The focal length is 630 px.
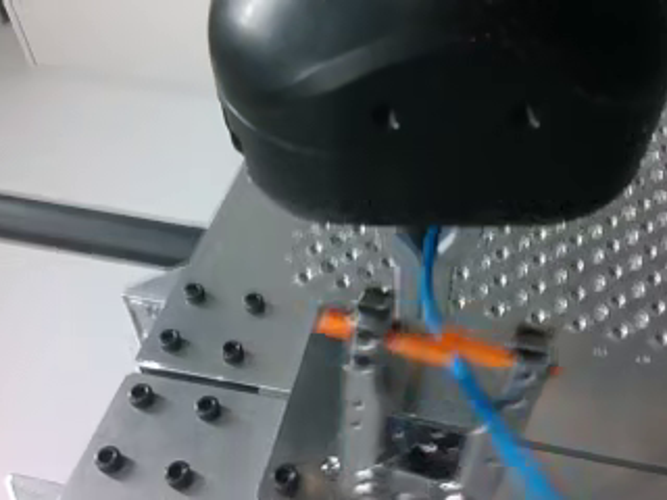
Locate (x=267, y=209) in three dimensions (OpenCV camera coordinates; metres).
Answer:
(-0.038, -0.023, 0.368)

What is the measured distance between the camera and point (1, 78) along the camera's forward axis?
176.8 cm

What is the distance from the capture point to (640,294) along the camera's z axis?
1.056 ft

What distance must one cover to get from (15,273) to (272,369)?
3.843 feet

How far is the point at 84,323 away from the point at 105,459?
1024 millimetres

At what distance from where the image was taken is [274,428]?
10.69 inches

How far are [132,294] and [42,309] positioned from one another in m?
0.999

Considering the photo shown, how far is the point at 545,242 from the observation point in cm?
34.9

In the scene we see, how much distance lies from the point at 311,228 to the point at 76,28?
1.543 m

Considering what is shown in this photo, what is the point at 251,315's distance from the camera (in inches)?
12.35

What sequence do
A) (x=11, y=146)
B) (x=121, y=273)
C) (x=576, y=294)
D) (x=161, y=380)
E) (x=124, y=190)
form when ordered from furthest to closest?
(x=11, y=146), (x=124, y=190), (x=121, y=273), (x=576, y=294), (x=161, y=380)

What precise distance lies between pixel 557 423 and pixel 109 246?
0.914ft

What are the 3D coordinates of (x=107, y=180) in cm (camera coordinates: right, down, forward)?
(-51.2, -15.8, 148.4)

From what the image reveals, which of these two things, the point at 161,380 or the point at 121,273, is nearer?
the point at 161,380

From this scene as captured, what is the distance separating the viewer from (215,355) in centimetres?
29.8

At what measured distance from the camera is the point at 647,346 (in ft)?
0.979

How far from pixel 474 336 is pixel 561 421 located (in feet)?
0.182

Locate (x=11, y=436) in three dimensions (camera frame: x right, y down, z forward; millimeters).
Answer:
(-521, 303, 1061)

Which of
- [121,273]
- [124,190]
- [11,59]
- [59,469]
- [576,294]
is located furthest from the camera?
[11,59]

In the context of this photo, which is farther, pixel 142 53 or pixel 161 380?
pixel 142 53

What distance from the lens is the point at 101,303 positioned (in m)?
1.247

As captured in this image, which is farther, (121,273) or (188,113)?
(188,113)

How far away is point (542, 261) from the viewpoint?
0.339 metres
